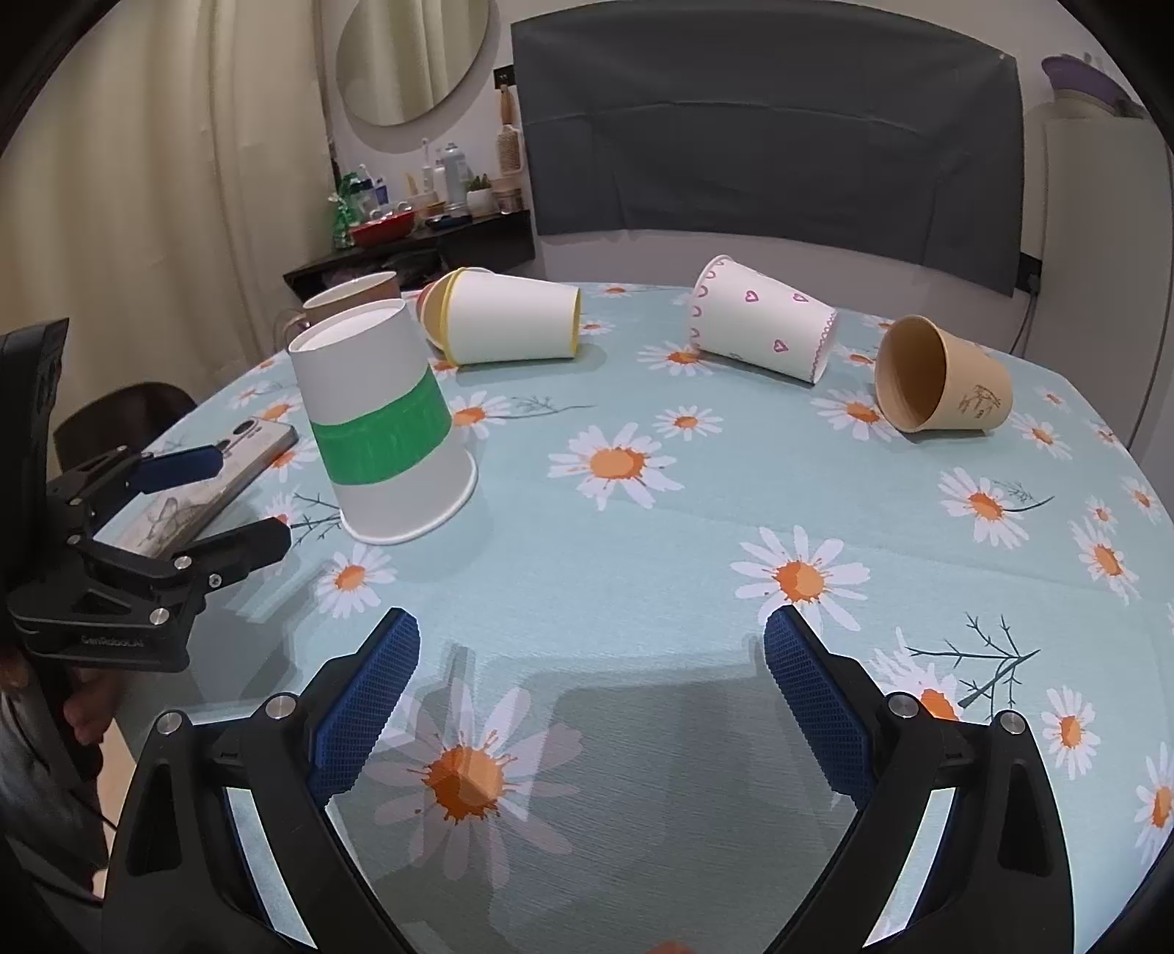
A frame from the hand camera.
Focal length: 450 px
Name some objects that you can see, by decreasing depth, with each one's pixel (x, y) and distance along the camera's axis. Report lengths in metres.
1. red bowl: [395, 227]; 0.860 m
2. brown paper cup: [367, 289]; 0.338 m
3. white yellow paper cup: [473, 315]; 0.284 m
4. white yellow paper cup: [736, 311]; 0.258 m
5. brown paper cup: [927, 377]; 0.224 m
6. white green paper cup: [393, 457]; 0.168 m

